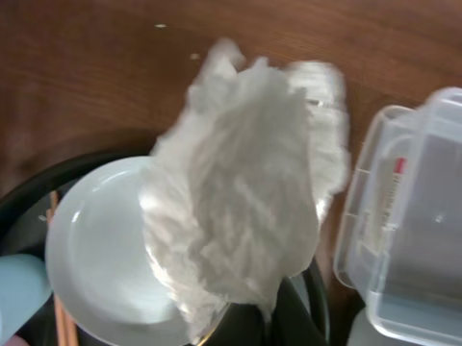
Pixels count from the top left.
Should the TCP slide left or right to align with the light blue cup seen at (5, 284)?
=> Left
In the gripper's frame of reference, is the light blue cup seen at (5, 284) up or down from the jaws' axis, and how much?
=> Down by 10.7 cm
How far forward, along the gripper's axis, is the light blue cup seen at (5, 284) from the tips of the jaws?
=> 10.9 cm
